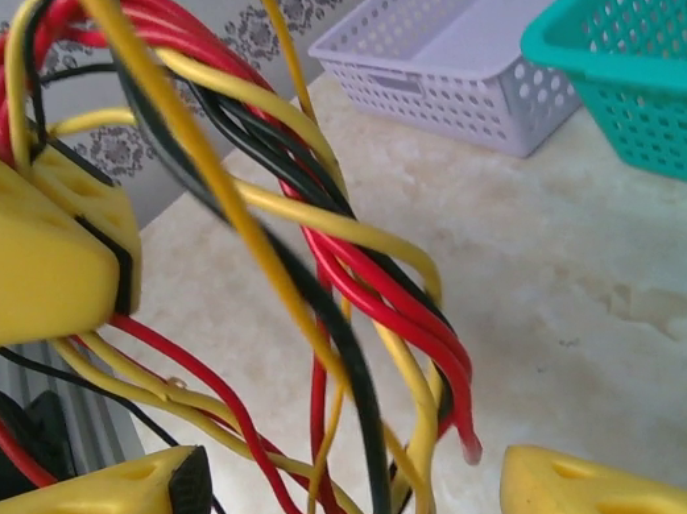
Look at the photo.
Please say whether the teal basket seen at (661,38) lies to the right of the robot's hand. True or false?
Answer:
True
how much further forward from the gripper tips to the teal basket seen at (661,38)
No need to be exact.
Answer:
12 inches
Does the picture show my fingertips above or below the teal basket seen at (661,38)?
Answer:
Below
